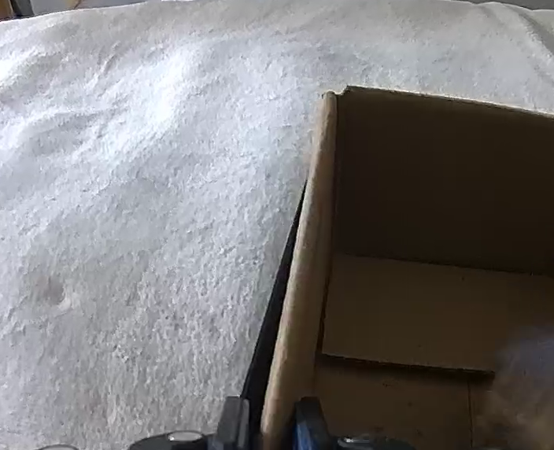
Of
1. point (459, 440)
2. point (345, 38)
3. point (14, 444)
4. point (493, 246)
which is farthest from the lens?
point (345, 38)

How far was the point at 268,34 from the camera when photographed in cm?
55.9

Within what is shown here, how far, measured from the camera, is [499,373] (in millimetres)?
211

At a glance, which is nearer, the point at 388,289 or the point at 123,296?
the point at 388,289

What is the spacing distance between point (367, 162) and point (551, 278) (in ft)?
0.344

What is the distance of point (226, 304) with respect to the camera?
269 mm

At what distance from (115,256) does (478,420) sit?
199 millimetres

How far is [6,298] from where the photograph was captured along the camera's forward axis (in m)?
0.280

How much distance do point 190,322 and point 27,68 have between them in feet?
1.355

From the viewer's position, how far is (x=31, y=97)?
0.491 m

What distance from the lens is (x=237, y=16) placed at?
0.605 meters

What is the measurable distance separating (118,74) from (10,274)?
27.5 cm

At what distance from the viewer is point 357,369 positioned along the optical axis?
220 millimetres

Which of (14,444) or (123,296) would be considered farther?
(123,296)

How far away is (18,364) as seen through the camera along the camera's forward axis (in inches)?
9.68

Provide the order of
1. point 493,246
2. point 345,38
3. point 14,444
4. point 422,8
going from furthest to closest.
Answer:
point 422,8 → point 345,38 → point 493,246 → point 14,444

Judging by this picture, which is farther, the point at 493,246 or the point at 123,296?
the point at 123,296

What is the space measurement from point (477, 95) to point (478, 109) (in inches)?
10.02

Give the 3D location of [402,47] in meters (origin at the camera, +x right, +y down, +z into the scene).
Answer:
(0.118, -0.168, 0.523)

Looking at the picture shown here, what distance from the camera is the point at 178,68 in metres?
0.513

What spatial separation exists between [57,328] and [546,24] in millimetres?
570

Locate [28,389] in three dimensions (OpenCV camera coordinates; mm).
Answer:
(-111, 72, 235)

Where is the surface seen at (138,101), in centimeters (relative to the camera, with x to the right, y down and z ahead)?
(-11.4, -10.2, 46.3)
